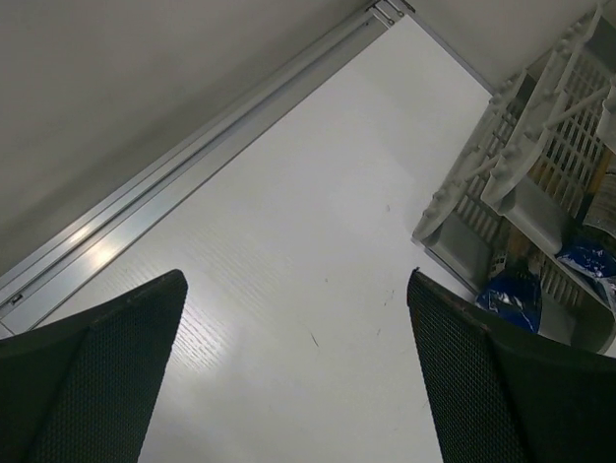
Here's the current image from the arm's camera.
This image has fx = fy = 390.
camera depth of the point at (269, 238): 37 centimeters
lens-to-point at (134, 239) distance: 33 centimeters
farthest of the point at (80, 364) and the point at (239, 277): the point at (239, 277)
